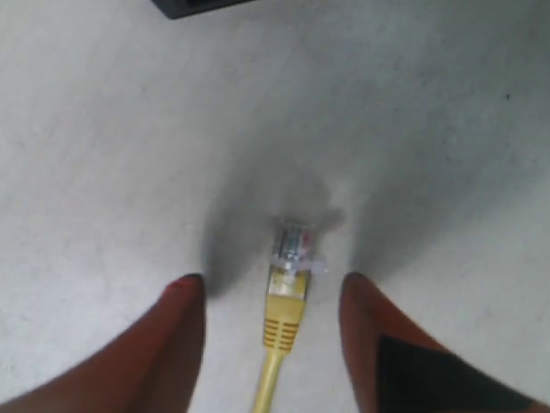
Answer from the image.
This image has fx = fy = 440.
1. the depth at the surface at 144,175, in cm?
12.5 cm.
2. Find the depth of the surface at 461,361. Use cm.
Roughly 8.0 cm.
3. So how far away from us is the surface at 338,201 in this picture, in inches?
About 5.1 in.
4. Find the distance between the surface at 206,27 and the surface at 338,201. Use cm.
I get 6.1 cm.
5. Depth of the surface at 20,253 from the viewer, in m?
The depth is 0.127 m.
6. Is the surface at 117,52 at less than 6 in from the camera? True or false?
true
